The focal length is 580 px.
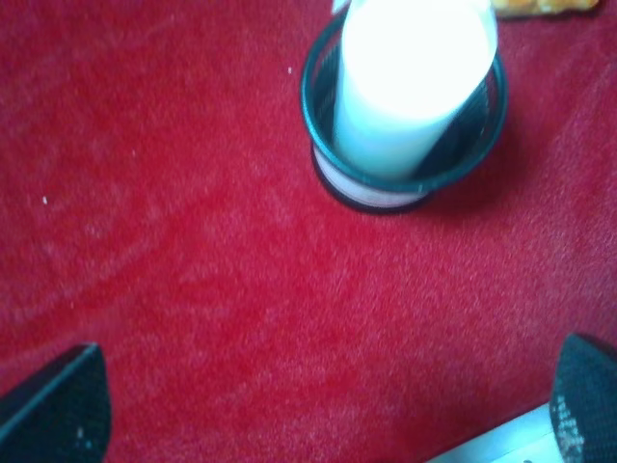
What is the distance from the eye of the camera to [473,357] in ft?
1.09

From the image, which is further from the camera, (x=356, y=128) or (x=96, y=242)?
(x=96, y=242)

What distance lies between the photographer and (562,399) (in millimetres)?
121

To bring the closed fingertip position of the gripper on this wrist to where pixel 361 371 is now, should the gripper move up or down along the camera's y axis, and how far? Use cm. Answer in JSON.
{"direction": "down", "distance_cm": 4.7}

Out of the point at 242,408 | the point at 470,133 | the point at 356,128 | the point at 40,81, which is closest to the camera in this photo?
the point at 356,128

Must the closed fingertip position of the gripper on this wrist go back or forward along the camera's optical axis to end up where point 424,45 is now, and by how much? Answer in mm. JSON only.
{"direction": "forward", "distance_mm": 68}

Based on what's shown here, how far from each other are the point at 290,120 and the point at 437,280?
0.13m

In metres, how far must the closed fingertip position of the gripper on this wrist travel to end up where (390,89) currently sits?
0.11

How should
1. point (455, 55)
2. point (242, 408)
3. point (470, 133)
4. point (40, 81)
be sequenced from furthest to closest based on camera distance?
point (40, 81), point (242, 408), point (470, 133), point (455, 55)

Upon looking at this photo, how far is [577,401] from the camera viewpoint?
11.5 cm

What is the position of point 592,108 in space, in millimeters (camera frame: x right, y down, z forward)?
(163, -74, 346)

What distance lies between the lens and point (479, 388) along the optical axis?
0.33 meters

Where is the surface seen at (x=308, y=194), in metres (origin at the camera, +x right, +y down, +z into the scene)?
(-0.004, -0.024, 0.342)

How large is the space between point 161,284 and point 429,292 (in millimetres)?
154

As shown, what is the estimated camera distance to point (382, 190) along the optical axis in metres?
0.25

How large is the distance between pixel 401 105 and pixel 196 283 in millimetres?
183

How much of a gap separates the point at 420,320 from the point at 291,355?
7.6 cm

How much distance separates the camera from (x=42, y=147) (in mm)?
346

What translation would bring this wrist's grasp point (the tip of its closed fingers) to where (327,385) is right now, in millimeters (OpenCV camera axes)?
(4, 54, 206)

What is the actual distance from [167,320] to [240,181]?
9.0cm

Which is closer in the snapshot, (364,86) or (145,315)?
(364,86)

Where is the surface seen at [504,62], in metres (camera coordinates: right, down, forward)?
(0.113, -0.102, 0.349)

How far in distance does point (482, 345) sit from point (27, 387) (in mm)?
275

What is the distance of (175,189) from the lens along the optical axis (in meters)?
0.34

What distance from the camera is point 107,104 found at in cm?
34.8

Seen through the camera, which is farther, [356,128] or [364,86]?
[356,128]

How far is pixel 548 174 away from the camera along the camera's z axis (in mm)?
342
